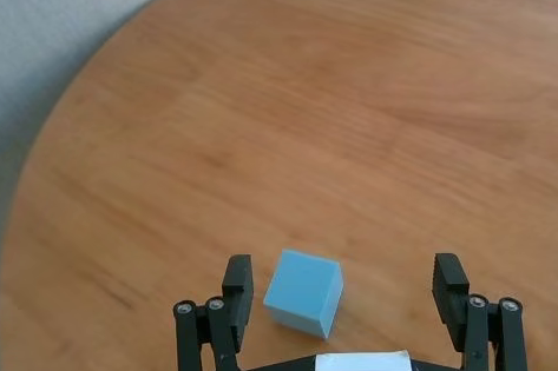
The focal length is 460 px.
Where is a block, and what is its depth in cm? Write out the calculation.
Position in the image: (304, 290)
Edge pixels: (293, 328), (314, 255)
Apparent span = sqrt((314 - 293)**2 + (328 - 255)**2) = 76 px
Actual span ~ 3.8 cm
Distance = focal length * actual span / apparent span = 460 * 3.8 / 76 = 23.0 cm
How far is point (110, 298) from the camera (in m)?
0.265
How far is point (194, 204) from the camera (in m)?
0.298
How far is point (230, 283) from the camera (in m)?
0.158
